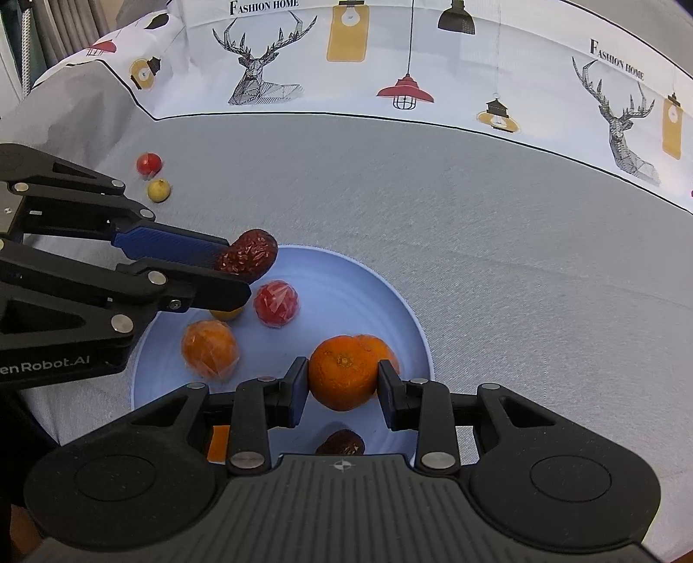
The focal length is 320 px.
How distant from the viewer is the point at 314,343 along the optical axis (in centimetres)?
22.2

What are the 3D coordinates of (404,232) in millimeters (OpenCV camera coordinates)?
(55, -50, 280)

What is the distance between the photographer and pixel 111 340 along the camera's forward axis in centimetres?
7.4

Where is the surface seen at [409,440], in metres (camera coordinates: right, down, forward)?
(0.037, 0.084, 0.165)

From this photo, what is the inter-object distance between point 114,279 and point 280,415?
7.0 centimetres

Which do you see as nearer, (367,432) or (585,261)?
(367,432)

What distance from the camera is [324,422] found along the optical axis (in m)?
0.194

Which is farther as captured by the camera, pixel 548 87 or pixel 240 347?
pixel 548 87

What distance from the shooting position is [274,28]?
1.341ft

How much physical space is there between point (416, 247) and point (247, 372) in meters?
0.168

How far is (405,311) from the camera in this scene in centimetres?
20.9

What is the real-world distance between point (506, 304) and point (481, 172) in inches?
6.55

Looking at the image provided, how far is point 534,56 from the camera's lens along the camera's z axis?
33.8 cm

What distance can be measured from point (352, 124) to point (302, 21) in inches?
9.62

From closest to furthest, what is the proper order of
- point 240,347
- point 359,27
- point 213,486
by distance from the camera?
point 213,486, point 240,347, point 359,27

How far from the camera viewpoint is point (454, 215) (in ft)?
0.946

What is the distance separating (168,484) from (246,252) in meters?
0.114

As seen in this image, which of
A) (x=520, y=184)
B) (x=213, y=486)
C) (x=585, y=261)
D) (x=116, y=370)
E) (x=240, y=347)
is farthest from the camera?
(x=520, y=184)

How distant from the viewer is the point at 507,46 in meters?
0.343

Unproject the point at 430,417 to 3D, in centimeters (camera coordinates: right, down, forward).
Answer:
(2.3, 3.3, 7.9)

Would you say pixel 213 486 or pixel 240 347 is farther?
pixel 240 347

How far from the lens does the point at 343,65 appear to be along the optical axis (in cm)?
41.3

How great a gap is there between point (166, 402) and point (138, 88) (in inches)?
21.80
